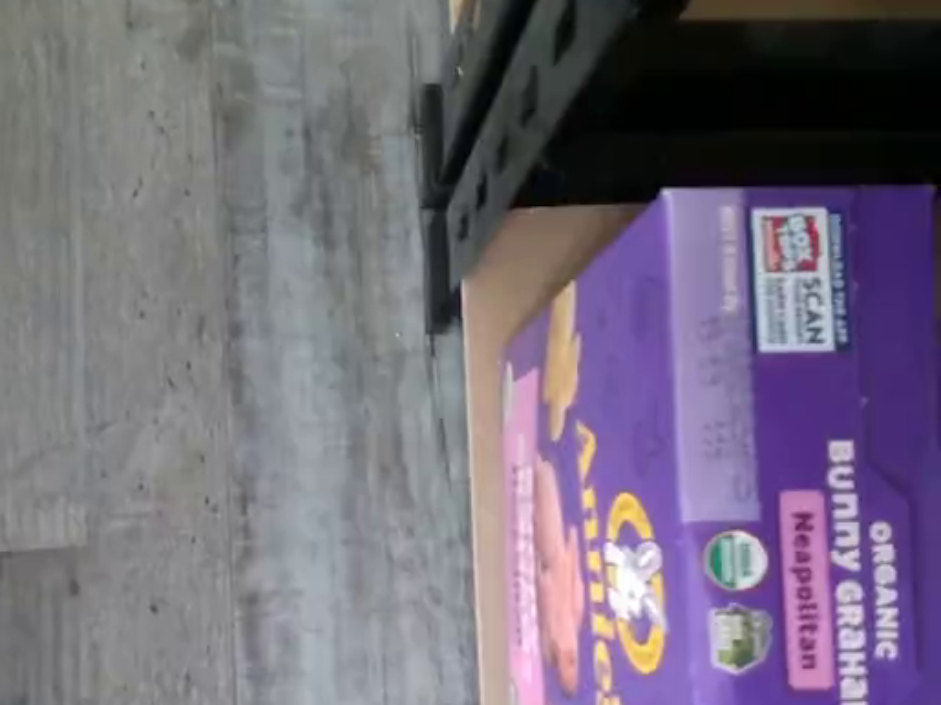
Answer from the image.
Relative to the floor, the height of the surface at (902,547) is 11 inches.
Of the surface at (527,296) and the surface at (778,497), the surface at (778,497) is higher.
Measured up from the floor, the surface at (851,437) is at 11 inches.
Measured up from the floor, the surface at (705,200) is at 11 inches.
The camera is 18 inches above the floor.
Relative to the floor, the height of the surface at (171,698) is 0 inches.
